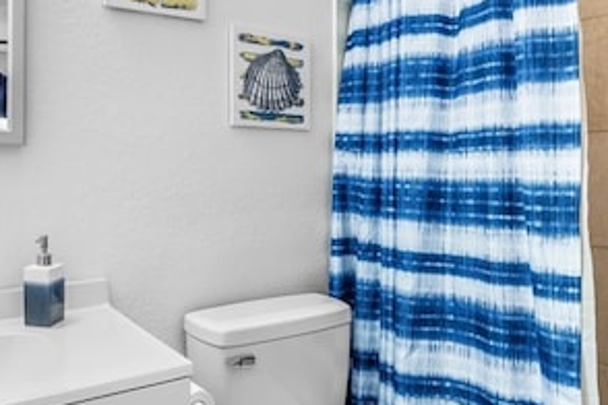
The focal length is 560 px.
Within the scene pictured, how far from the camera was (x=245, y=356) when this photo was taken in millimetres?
1430

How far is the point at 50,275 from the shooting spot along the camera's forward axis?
46.3 inches

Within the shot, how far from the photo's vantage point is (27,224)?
1248 millimetres

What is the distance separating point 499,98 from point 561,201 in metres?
0.29

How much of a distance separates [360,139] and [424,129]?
25cm

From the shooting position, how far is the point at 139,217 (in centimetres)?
143

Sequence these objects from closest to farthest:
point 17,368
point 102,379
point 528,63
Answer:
point 102,379 → point 17,368 → point 528,63

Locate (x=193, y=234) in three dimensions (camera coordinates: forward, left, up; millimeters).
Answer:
(1544, 314, -85)

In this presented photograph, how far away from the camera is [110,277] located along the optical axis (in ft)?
4.55

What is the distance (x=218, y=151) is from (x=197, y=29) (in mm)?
346

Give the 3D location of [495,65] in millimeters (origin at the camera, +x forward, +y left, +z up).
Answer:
(1414, -452, 338)

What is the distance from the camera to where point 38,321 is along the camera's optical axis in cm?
117

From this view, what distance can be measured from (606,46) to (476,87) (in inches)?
44.5

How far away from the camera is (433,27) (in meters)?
1.56

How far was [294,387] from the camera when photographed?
1.54m

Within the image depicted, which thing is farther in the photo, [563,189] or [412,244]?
[412,244]

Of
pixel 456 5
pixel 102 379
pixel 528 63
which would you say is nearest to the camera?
pixel 102 379

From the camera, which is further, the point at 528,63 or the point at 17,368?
the point at 528,63

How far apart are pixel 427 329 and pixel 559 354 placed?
0.37m

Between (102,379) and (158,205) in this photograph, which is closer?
(102,379)

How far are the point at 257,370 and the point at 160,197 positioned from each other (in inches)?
20.1

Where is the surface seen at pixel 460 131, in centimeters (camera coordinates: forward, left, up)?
(151, -39, 19)

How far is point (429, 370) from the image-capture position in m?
1.60
